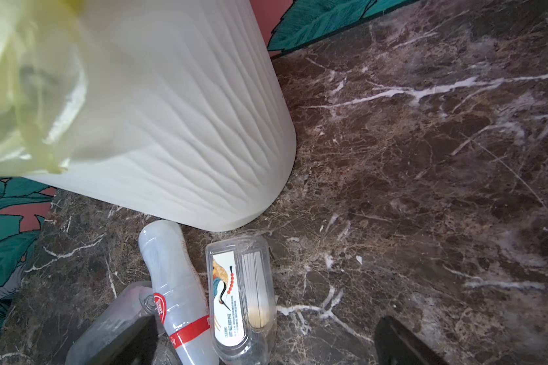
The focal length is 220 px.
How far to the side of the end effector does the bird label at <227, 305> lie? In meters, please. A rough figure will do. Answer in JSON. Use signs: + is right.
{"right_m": -0.04}

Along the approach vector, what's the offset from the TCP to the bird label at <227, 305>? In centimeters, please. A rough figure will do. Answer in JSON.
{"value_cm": 8}

